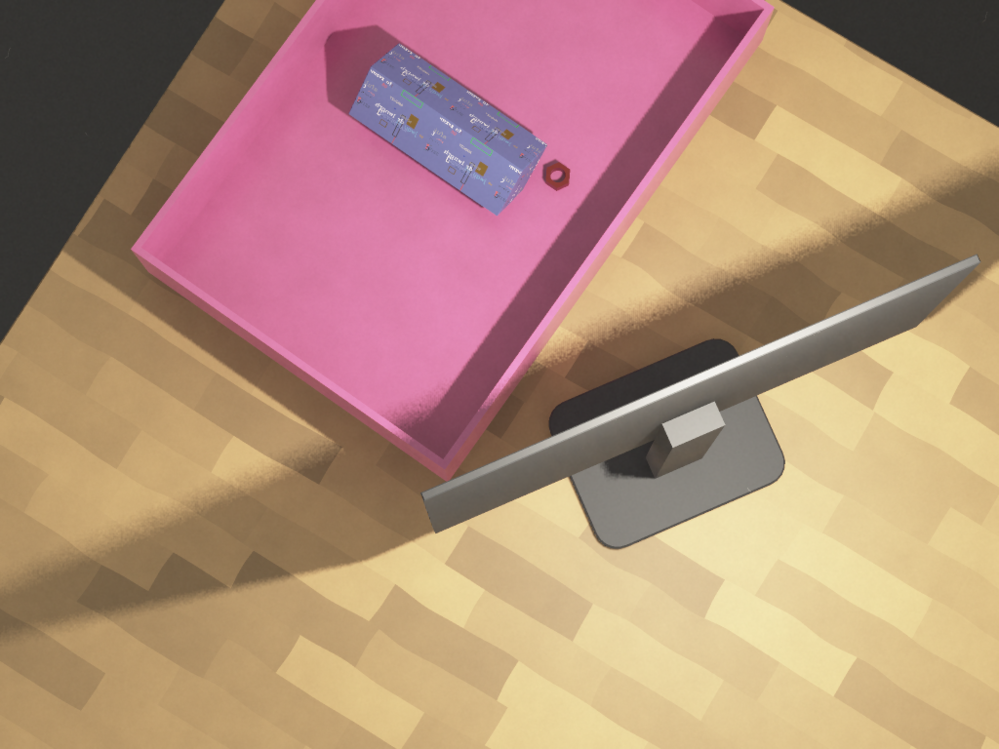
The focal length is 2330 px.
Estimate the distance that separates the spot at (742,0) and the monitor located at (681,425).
0.52 m

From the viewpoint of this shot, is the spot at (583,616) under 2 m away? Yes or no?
no

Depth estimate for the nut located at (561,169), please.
2.54 m

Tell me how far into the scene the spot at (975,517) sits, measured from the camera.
2.49 m

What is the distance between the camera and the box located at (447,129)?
2.47 m

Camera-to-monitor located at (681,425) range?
2.23 m

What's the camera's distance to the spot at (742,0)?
2.47 m

